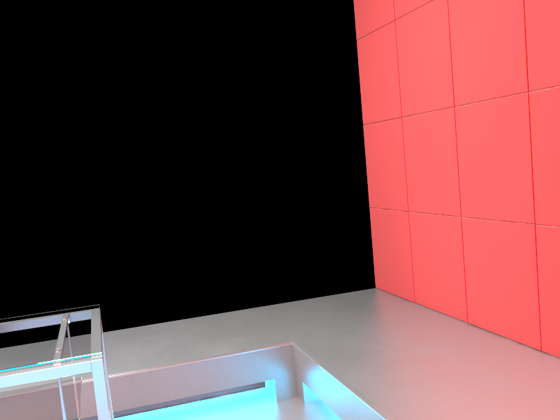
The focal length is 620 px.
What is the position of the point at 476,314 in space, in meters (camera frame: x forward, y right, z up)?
(2.75, 0.89, -0.48)

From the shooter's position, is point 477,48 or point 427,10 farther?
point 427,10

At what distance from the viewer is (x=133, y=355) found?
112 inches

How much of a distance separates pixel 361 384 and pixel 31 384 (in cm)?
138

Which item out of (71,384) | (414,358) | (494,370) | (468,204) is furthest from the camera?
(468,204)

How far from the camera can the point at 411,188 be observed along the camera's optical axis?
321 cm

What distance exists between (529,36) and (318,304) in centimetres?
185

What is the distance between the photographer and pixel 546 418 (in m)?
1.78

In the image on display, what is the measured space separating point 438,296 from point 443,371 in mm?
853

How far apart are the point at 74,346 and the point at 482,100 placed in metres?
1.90

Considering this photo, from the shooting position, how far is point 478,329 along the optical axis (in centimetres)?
272

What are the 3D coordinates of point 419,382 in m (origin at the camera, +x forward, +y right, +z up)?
(2.17, 0.50, -0.61)

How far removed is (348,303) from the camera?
3.46 m

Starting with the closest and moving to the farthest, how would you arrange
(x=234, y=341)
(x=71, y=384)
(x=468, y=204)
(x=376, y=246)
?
(x=71, y=384)
(x=468, y=204)
(x=234, y=341)
(x=376, y=246)

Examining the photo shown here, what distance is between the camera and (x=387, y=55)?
10.9ft

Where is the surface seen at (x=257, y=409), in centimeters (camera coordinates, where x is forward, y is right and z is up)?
(270, -10, -88)

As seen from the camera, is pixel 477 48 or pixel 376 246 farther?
pixel 376 246

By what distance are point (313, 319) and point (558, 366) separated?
130 cm

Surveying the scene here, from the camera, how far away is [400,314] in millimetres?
3111

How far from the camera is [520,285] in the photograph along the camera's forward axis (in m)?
2.43

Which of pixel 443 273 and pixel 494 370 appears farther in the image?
pixel 443 273

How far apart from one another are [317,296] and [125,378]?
4.60 ft

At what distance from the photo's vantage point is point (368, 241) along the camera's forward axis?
3749mm
